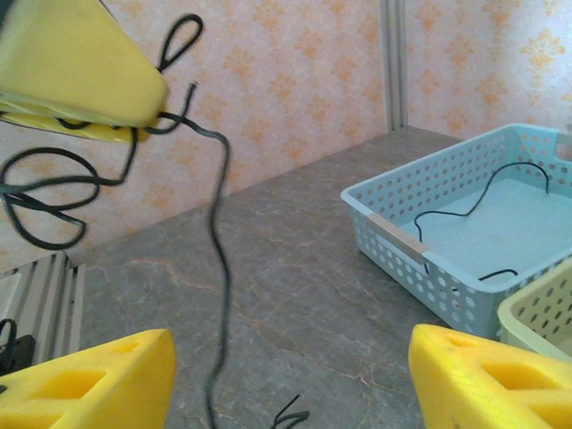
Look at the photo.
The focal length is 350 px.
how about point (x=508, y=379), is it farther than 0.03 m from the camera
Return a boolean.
True

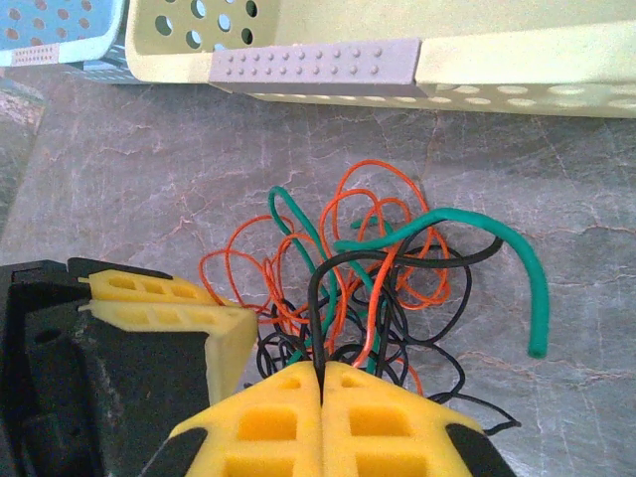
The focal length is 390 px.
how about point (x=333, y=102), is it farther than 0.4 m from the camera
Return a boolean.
False

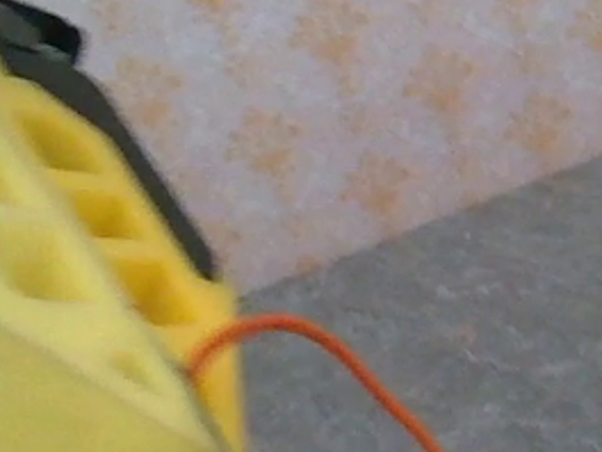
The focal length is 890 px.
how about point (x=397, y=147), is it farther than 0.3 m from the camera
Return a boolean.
True

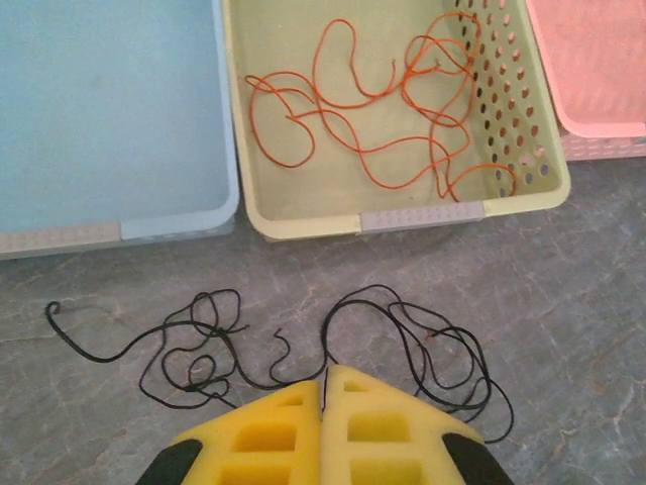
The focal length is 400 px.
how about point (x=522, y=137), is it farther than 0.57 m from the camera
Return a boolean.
False

